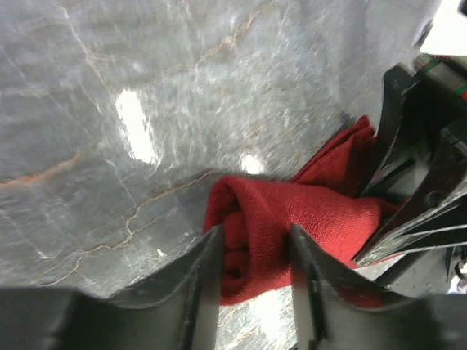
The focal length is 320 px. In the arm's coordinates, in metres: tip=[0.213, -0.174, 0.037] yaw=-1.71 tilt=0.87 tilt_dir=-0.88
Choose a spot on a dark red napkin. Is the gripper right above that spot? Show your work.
Dark red napkin: pixel (258, 211)
Going straight down, the gripper lands at: (256, 232)
Offset right in the picture ~ 0.002 m
Offset up in the picture ~ 0.010 m
Picture right, in the arm's axes = (cos(yaw), sin(yaw)) = (cos(-1.71), sin(-1.71)) = (-0.139, -0.990)
Picture up, in the arm's axes = (-sin(yaw), cos(yaw)) = (0.990, -0.139)
Move = offset right * picture right + offset up * picture up = 0.002 * (-0.139, -0.990) + 0.010 * (0.990, -0.139) = (0.010, -0.003) m
Goal = tip + move = (0.213, -0.174) + (0.010, -0.003) = (0.223, -0.177) m
Length of the move = sqrt(0.010**2 + (-0.003)**2) = 0.010 m
Lined up (within 0.02 m)? 0.010 < 0.02, so yes
